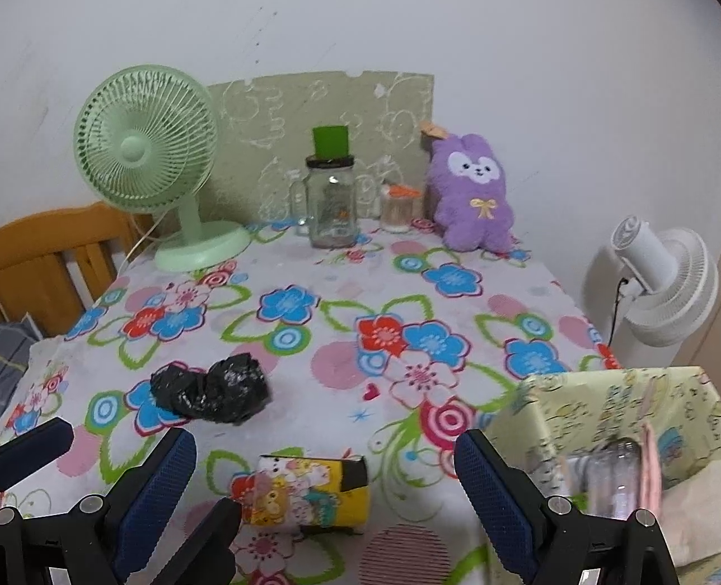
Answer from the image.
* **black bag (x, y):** <210, 387>
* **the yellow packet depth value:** 18.2 cm
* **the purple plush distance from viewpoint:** 50.6 cm
